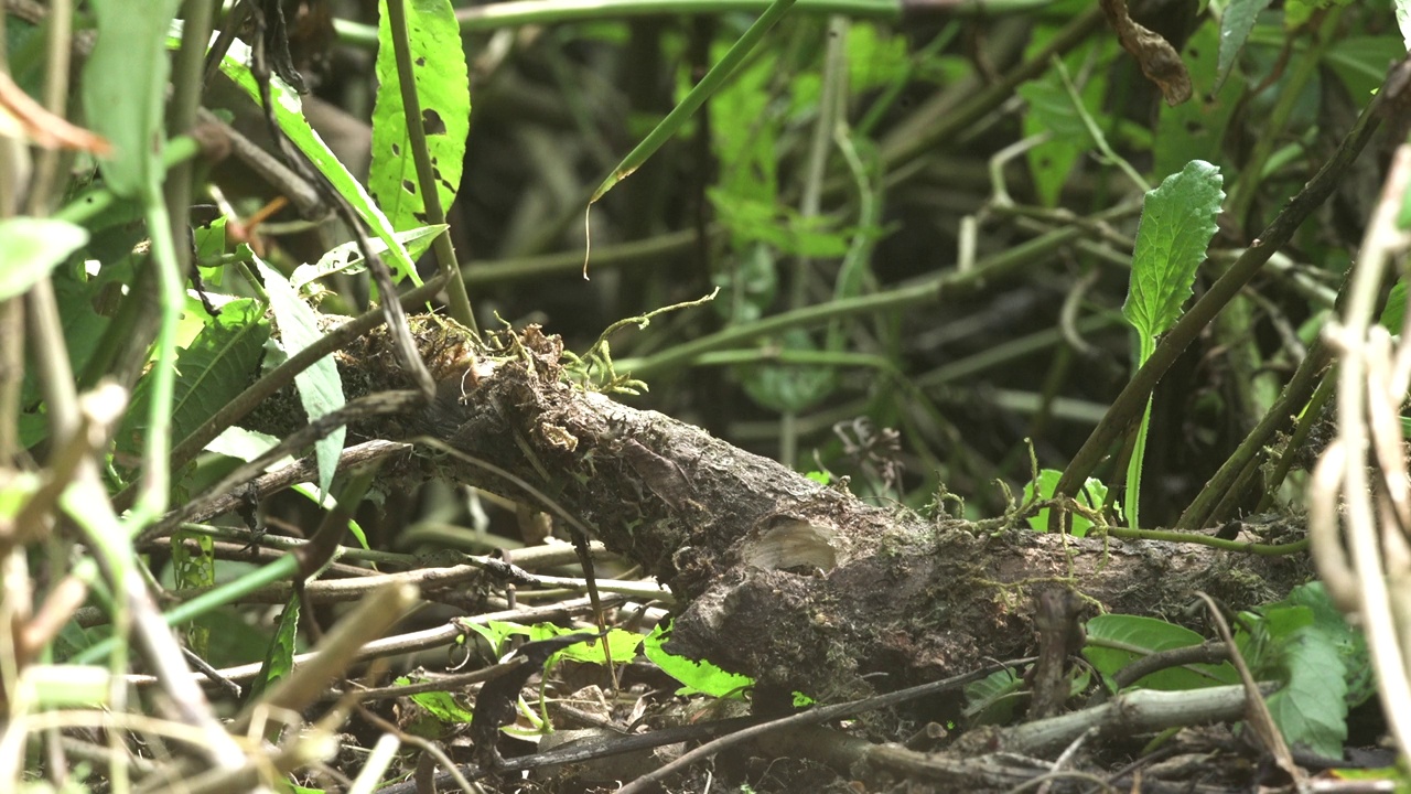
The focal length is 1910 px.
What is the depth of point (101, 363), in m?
0.81
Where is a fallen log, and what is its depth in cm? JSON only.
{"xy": [772, 530], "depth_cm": 96.7}
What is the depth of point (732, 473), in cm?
98.5
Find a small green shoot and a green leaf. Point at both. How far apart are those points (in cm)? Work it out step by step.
Small green shoot: pixel (1047, 492), depth ≈ 106.0 cm
Green leaf: pixel (316, 153), depth ≈ 94.2 cm
Offset in the image plane ≈ 41.9 cm
Depth offset = 106.0 - 94.2 = 11.8 cm
Total distance = √(offset in the image plane² + depth offset²) = √(41.9² + 11.8²) = 43.5 cm
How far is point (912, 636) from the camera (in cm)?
92.6
